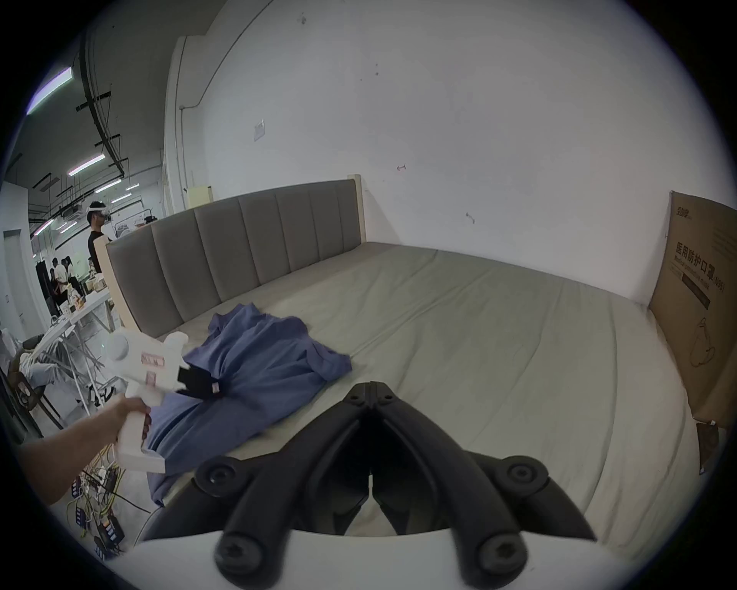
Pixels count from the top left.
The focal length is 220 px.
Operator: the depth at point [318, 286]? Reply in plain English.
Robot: The camera sees point [318, 286] at a depth of 72.9cm.
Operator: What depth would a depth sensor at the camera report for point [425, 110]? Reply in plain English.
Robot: Point [425, 110] sits 70.9cm from the camera.
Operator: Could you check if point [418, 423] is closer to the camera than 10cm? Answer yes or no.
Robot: yes
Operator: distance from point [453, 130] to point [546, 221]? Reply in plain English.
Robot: A straight line from point [453, 130] to point [546, 221] would be 52.7cm long.
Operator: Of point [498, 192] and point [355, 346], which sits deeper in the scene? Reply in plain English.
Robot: Of point [498, 192] and point [355, 346], the one sitting further away is point [498, 192].
